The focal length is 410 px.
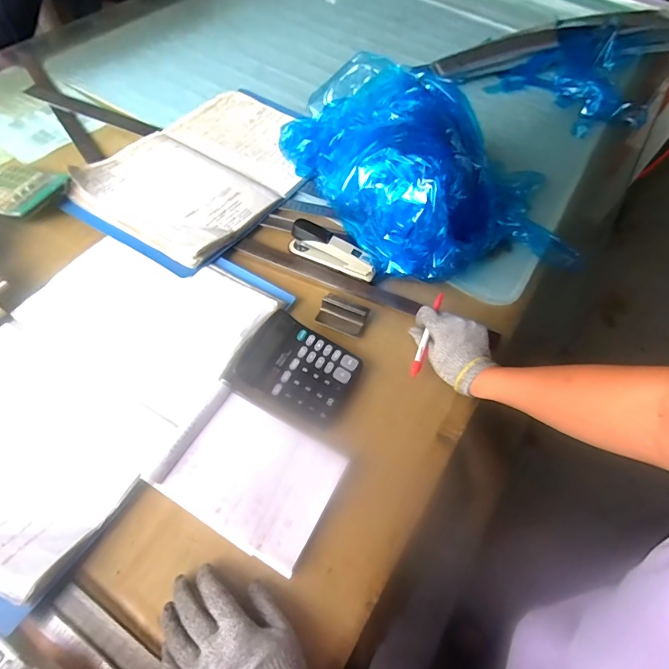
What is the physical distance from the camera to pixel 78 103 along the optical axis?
2.964 feet

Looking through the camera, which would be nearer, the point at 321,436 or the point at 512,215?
the point at 321,436

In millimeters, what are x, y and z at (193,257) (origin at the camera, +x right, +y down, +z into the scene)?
(-216, -119, 628)

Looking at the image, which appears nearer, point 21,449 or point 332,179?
point 21,449

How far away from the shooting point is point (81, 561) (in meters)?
0.45

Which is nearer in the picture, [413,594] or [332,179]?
[332,179]

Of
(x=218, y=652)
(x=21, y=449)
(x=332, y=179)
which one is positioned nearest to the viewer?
(x=218, y=652)

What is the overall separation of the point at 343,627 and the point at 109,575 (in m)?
0.26

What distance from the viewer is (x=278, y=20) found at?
1.16 metres

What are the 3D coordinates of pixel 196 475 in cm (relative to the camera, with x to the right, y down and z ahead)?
(-16.4, 16.7, 48.2)

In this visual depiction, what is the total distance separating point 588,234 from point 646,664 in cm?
224.0

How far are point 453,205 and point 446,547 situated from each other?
594mm

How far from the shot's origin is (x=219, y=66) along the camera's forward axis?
3.323 ft

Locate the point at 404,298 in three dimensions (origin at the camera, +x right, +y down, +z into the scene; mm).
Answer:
(112, -56, 641)

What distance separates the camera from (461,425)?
0.57 metres

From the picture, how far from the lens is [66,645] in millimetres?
413

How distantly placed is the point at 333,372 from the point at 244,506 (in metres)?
0.20

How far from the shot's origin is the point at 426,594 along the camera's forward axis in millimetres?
703

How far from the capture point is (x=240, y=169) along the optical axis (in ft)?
2.56

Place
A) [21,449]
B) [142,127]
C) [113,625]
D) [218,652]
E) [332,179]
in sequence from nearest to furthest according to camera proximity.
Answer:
[218,652] → [113,625] → [21,449] → [332,179] → [142,127]

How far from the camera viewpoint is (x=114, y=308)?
608mm

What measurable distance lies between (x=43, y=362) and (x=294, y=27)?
1.12 meters

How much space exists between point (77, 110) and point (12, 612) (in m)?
0.93
